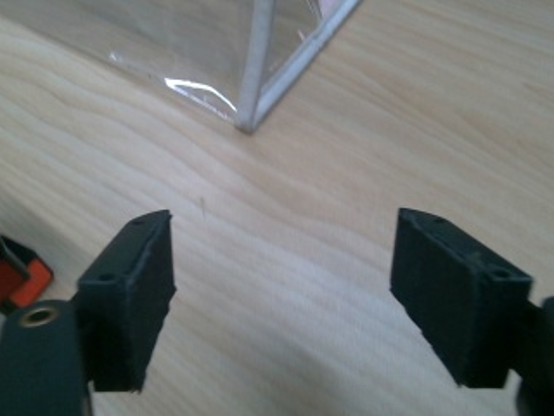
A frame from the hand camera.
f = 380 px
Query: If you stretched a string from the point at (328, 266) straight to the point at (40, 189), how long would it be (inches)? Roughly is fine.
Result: Approximately 5 in.
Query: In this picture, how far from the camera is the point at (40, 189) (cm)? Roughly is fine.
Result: Approximately 16 cm.
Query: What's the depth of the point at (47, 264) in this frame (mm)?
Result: Approximately 141 mm.
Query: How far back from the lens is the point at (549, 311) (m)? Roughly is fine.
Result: Approximately 0.07 m.
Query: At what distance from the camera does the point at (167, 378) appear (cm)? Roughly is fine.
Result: Approximately 12 cm.
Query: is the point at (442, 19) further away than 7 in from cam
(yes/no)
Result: Yes.
